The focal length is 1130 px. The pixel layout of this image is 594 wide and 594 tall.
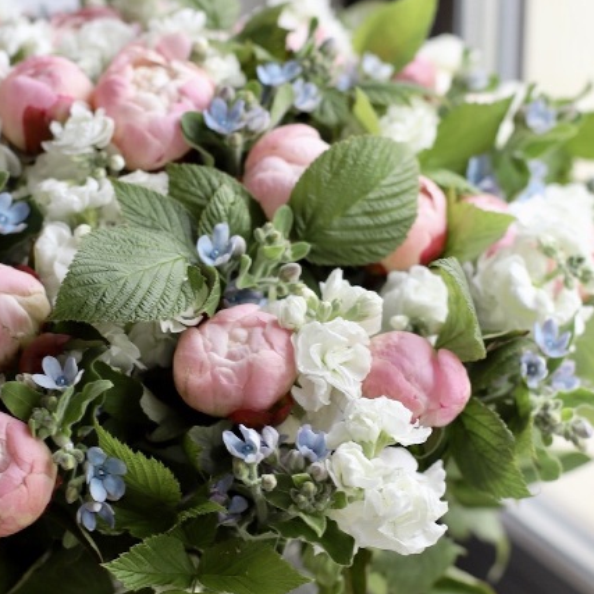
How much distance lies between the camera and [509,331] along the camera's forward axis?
1.58 feet

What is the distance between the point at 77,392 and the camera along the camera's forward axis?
1.40 feet

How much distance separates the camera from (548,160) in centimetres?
64

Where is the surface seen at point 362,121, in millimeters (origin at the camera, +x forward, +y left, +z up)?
(538, -31, 83)

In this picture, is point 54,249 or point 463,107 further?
point 463,107

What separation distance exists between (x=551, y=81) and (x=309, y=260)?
459 millimetres

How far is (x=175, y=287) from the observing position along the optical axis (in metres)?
0.43

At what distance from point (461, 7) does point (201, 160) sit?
0.43 metres

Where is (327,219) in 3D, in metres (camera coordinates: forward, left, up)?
(0.48, -0.01, 0.03)

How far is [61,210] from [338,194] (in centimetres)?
12

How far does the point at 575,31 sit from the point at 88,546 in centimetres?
57

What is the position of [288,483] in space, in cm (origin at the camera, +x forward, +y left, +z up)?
(42, 0, -7)

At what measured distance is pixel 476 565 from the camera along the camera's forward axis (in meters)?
0.85

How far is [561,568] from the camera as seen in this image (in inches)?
29.4

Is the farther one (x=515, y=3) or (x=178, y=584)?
(x=515, y=3)

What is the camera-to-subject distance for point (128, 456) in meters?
0.42

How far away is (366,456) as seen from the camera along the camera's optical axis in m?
0.42

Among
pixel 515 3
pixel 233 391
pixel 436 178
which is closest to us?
pixel 233 391

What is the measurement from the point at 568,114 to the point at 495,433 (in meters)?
0.23

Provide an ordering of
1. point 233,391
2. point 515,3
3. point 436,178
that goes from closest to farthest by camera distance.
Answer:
1. point 233,391
2. point 436,178
3. point 515,3

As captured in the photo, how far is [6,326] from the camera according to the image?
1.42 feet

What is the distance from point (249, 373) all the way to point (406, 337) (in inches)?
2.7

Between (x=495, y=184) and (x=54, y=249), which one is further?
(x=495, y=184)
